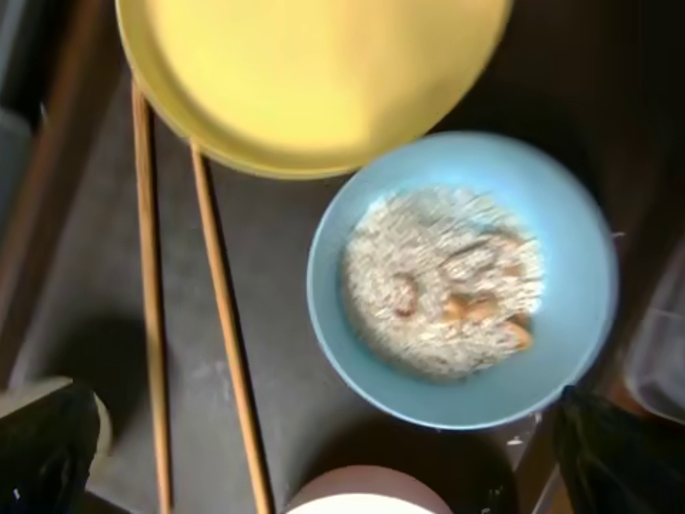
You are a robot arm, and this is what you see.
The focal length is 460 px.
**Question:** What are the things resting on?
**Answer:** They are on a dark, flat surface with brown edges.

**Question:** Give the distance from the end effector fingertips to the spot @ <310, 414>. (in cm)
**Answer:** That's about 15.9 cm.

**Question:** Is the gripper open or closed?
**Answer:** The gripper is open, with its fingers wide apart.

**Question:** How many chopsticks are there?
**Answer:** Two chopsticks.

